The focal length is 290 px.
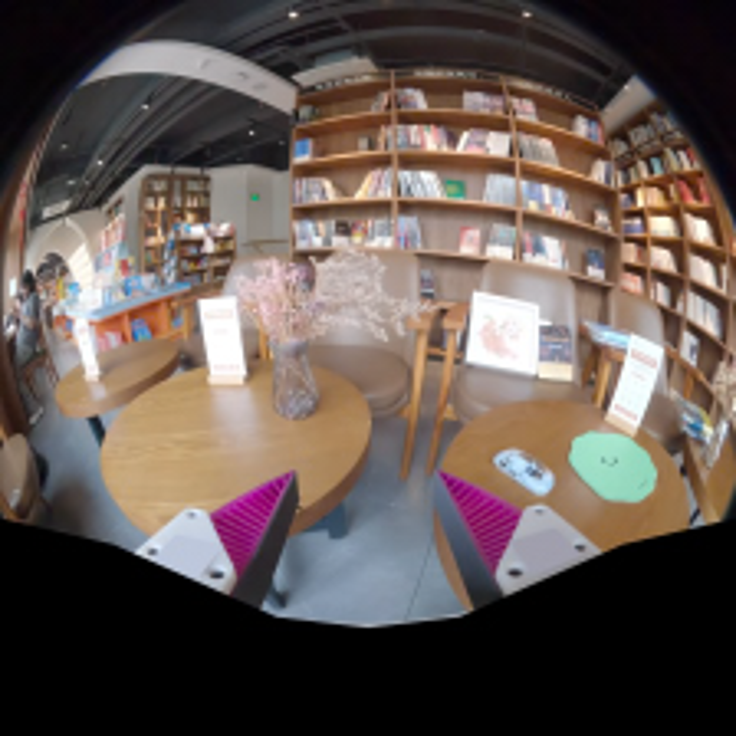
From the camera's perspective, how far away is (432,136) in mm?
1488

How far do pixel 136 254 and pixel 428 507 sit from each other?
4933mm

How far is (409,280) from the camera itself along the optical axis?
1.17 metres

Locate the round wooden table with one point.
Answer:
[566, 517]

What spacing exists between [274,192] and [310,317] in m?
6.09

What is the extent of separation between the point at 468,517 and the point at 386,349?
1.09m

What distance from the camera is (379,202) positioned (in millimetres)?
1845

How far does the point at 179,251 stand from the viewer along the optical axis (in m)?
3.67

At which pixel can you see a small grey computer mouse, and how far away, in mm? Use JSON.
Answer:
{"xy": [527, 471], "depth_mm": 380}

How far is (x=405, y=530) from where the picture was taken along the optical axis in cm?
85.8

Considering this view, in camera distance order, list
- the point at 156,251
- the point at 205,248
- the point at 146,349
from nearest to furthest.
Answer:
1. the point at 146,349
2. the point at 156,251
3. the point at 205,248

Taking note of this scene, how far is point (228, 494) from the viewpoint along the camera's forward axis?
0.34m

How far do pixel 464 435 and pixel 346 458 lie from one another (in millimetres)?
220

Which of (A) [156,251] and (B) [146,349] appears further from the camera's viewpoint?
(A) [156,251]

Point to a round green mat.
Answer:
(612, 464)

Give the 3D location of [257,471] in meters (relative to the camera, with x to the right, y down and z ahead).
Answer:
(-0.167, 0.158, 0.394)

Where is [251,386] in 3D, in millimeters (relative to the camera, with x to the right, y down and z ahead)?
(-281, 46, 652)

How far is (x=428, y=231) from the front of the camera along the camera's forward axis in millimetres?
2040

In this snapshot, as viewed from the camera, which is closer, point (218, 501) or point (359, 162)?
point (218, 501)

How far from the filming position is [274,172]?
4813mm
